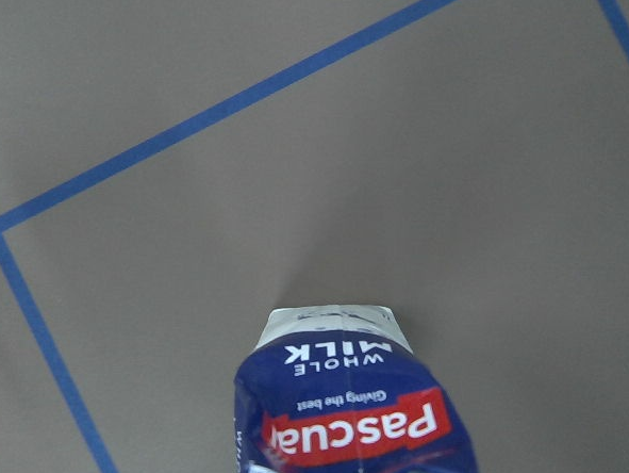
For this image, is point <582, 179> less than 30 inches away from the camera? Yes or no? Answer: yes
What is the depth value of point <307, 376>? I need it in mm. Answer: That's 169 millimetres.
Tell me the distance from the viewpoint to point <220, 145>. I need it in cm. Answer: 31 centimetres or so.
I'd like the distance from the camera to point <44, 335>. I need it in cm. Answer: Its depth is about 31 centimetres.
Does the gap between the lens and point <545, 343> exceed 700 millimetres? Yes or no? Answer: no
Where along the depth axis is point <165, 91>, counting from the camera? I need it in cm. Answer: Around 31 centimetres.
